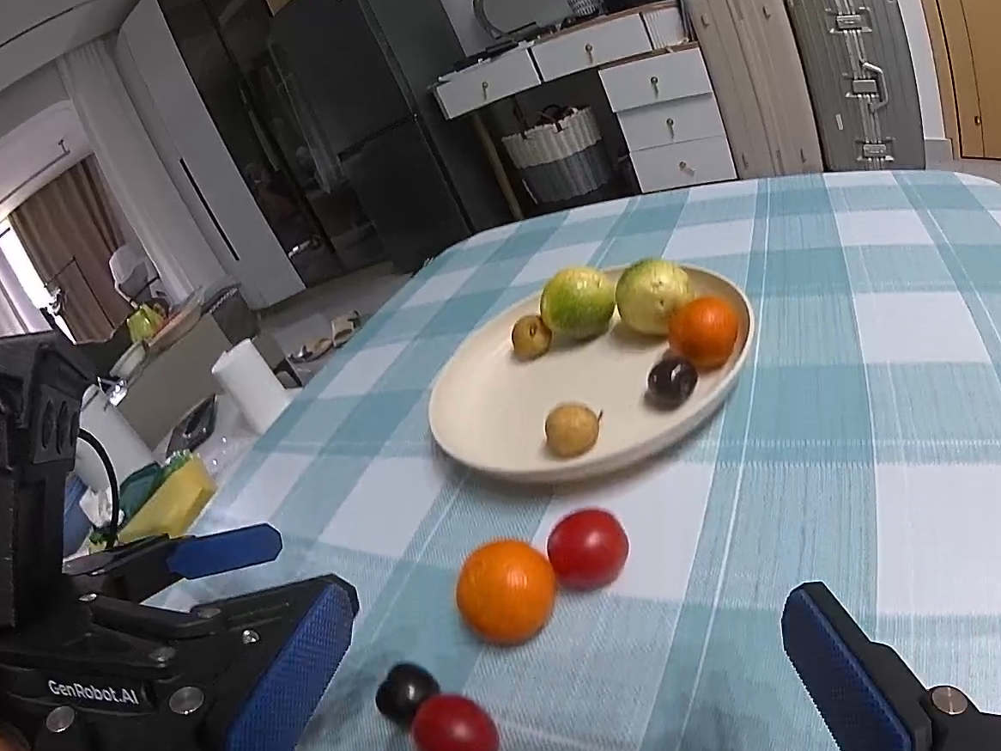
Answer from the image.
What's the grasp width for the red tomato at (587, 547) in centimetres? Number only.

3.0

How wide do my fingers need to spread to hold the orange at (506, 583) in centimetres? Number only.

3.8

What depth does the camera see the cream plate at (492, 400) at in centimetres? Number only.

33.7

